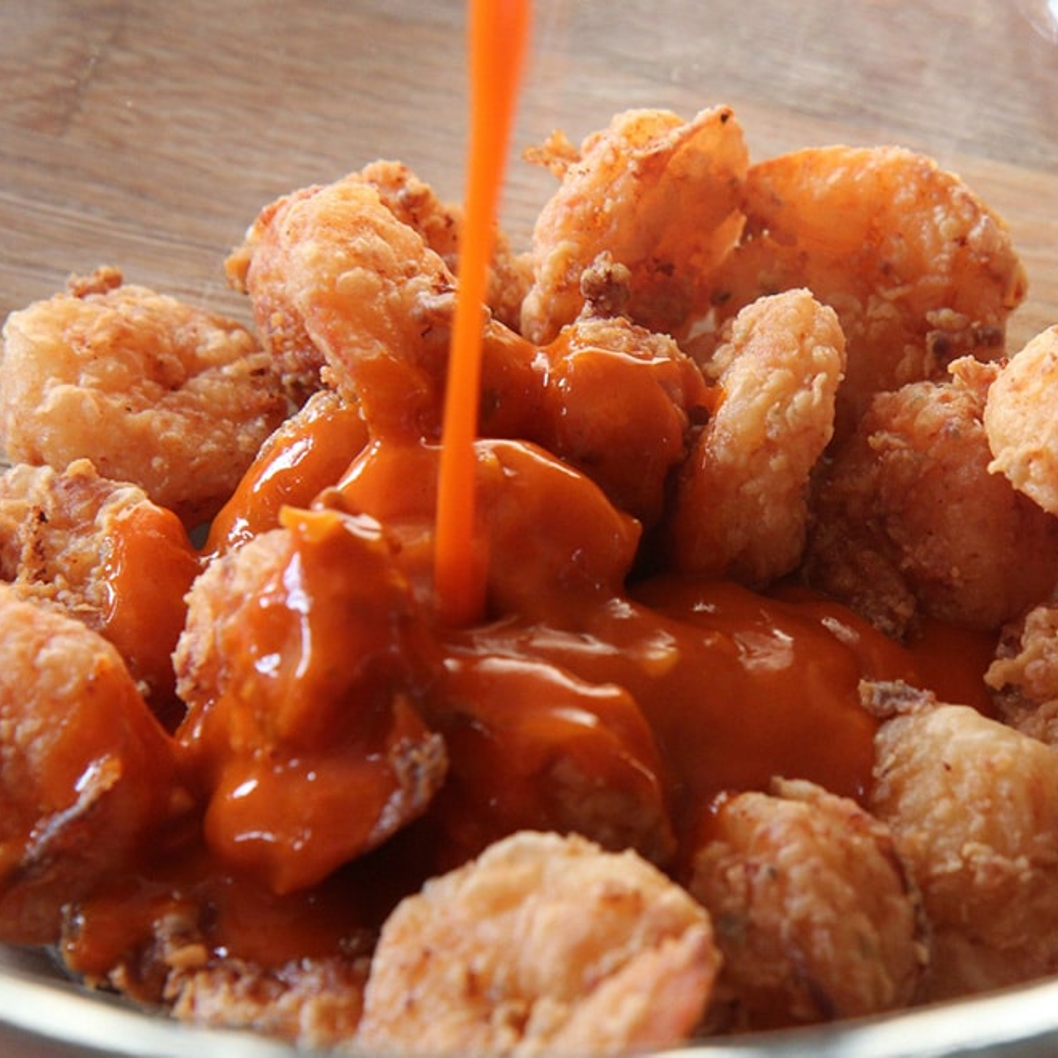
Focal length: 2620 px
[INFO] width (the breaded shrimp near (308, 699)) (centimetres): 2.9
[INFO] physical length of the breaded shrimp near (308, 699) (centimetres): 4.5
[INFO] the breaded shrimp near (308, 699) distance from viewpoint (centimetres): 30.7
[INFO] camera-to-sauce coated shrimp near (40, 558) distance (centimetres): 35.1
